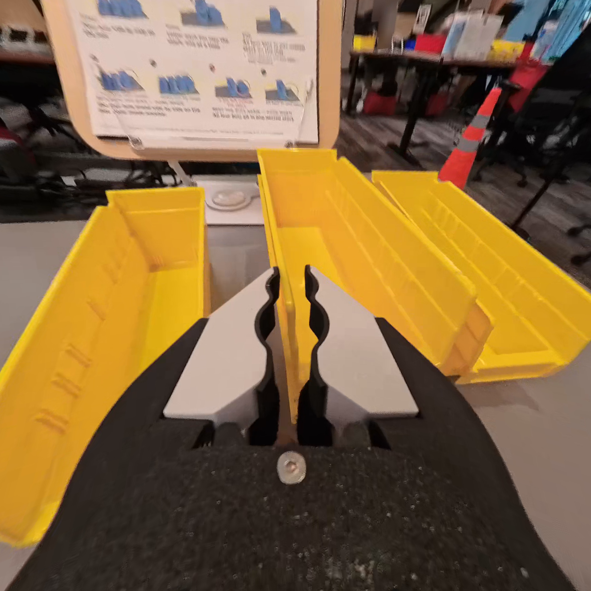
- How much distance lies between the orange cone at pixel <473, 128> and the instruction board at pixel <198, 73>, point to point? (in cm)
= 172.9
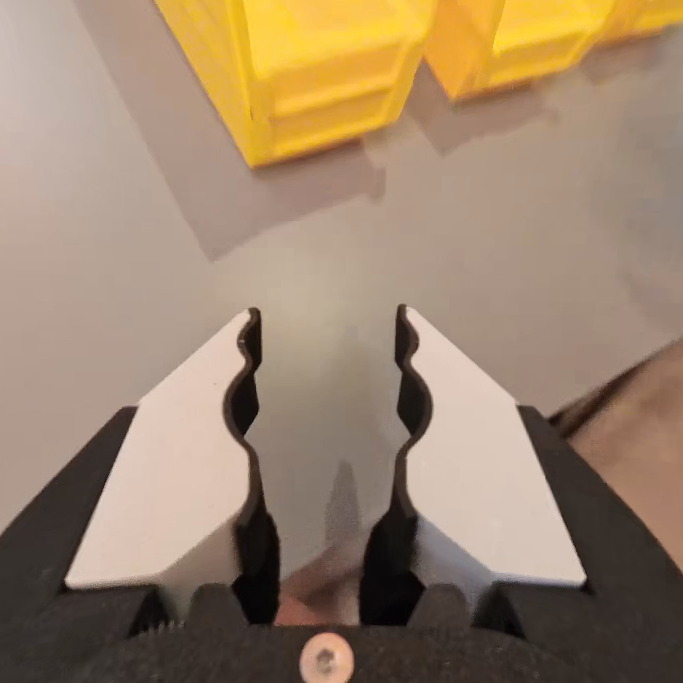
- How much distance lies between point <586, 440> and point <513, 310>, point to point? (in cm)
= 10.0
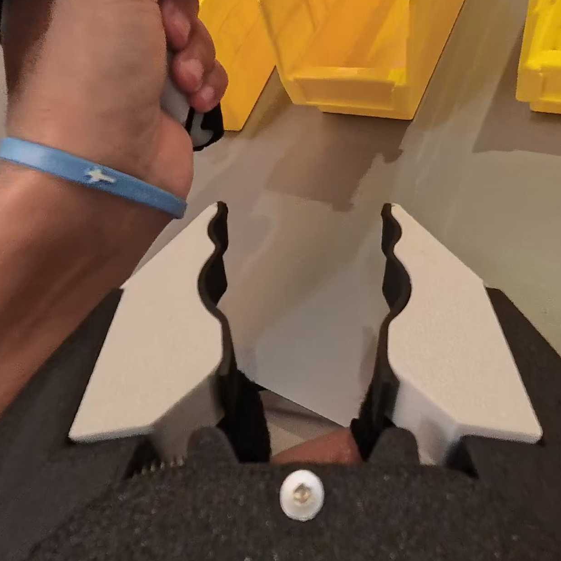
- How much distance lies between the blue wristband at pixel <84, 175> and point <193, 23>, point to point? (in cm)
= 8.7
